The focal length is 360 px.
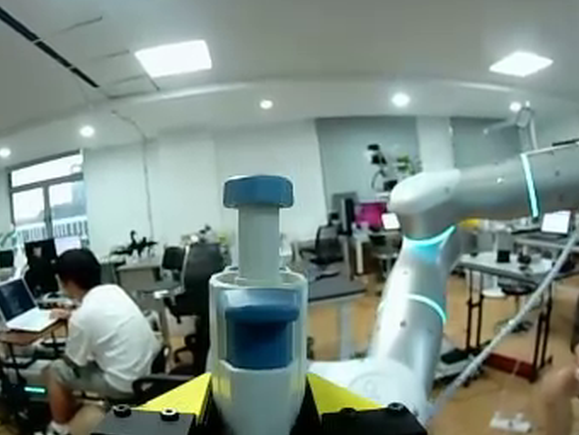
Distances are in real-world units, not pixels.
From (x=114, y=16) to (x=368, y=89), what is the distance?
310.3cm

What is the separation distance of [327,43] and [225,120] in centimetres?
232.8

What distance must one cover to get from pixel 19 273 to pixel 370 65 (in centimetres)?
397.5

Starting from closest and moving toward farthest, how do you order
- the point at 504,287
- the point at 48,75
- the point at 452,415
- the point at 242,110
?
the point at 452,415
the point at 48,75
the point at 504,287
the point at 242,110

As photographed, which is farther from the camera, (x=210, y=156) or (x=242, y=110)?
(x=210, y=156)

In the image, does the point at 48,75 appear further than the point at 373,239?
No

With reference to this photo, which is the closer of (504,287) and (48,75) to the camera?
(48,75)

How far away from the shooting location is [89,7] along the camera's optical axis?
5.785 ft

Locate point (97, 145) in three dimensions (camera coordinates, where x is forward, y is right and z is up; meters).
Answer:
(4.976, -2.934, 1.156)

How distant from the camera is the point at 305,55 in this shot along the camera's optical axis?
3285 millimetres

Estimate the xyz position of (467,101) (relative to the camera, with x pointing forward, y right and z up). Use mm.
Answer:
(4927, 2771, 1808)

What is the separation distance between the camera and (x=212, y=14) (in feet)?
7.495

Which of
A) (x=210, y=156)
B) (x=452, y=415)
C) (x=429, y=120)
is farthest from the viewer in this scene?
(x=429, y=120)

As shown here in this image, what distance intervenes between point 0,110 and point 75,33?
5.489ft

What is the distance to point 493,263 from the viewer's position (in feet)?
7.327

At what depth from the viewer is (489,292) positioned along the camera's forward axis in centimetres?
384.5

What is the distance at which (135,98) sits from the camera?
350.6cm

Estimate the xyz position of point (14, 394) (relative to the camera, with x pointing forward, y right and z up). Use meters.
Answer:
(1.646, -1.784, -1.147)

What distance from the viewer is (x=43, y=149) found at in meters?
4.379

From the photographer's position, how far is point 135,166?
5107 millimetres

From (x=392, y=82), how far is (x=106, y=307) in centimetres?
382.7

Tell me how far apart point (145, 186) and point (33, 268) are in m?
2.077

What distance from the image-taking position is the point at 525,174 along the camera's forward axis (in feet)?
1.551
